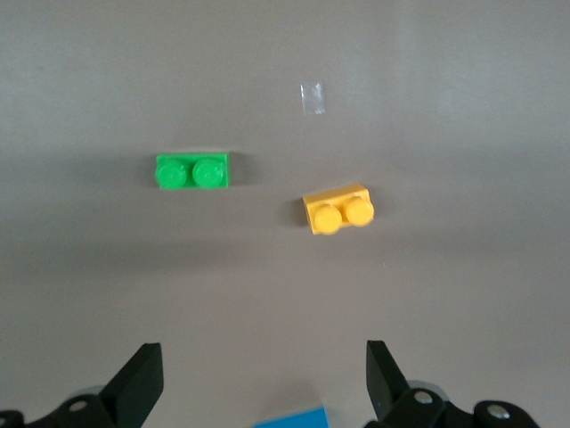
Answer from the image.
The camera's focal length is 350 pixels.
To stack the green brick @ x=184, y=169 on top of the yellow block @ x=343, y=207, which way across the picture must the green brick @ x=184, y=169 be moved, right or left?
right
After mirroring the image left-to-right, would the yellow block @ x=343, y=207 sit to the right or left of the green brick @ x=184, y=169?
left
